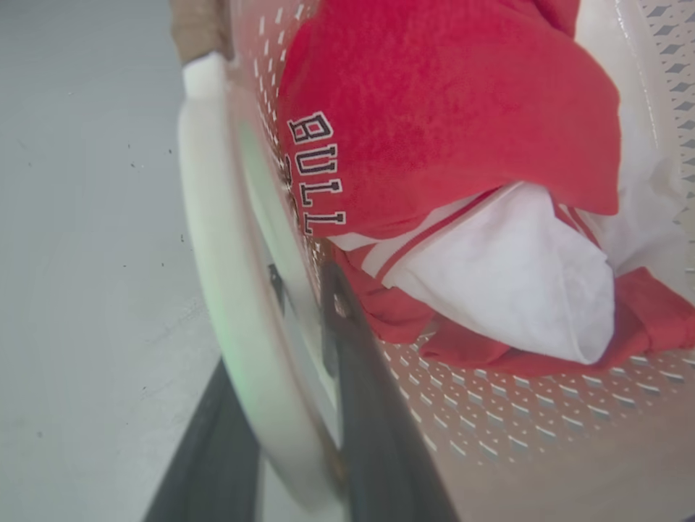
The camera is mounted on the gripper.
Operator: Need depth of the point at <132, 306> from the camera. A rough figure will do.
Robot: The camera is 9 in from the point at <132, 306>.
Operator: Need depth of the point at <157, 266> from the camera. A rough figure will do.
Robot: The camera is 9 in from the point at <157, 266>.
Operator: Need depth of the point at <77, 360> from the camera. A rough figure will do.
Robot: The camera is 9 in from the point at <77, 360>.
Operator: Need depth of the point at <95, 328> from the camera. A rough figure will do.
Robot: The camera is 9 in from the point at <95, 328>.
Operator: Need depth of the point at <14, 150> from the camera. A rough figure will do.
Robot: The camera is 8 in from the point at <14, 150>.
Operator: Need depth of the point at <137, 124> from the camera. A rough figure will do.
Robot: The camera is 9 in from the point at <137, 124>.
